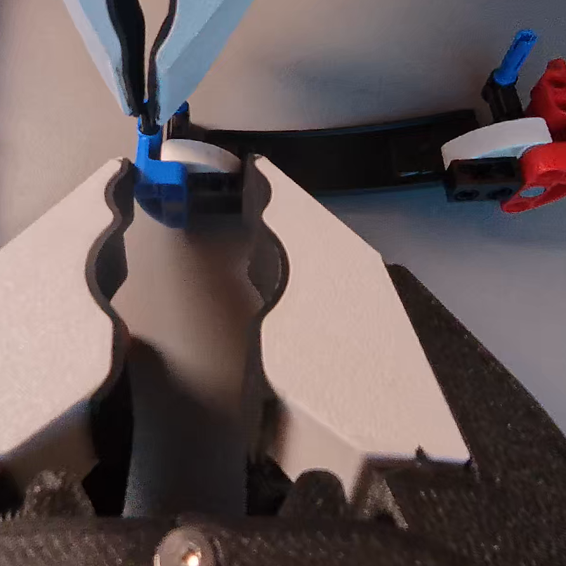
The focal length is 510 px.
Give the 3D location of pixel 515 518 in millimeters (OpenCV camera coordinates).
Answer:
(25, 25, 68)

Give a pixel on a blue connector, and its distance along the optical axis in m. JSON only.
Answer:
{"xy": [160, 181], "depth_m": 0.133}

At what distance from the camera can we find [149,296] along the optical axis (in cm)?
15.2

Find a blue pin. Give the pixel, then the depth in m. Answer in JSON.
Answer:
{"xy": [514, 55], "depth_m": 0.145}

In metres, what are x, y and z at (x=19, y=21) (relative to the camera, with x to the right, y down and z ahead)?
(-0.101, -0.101, 0.170)

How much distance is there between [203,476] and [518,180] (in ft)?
0.371

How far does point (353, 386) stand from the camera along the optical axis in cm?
7.8

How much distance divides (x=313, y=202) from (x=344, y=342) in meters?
0.040

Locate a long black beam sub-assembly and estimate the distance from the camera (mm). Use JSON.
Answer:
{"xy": [337, 147], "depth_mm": 163}

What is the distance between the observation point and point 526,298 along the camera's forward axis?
16.2 centimetres

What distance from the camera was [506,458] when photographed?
73 millimetres

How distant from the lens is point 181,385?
148 millimetres

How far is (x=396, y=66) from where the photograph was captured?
0.579ft

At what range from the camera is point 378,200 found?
16.5 centimetres

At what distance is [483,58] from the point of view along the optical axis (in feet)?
0.587
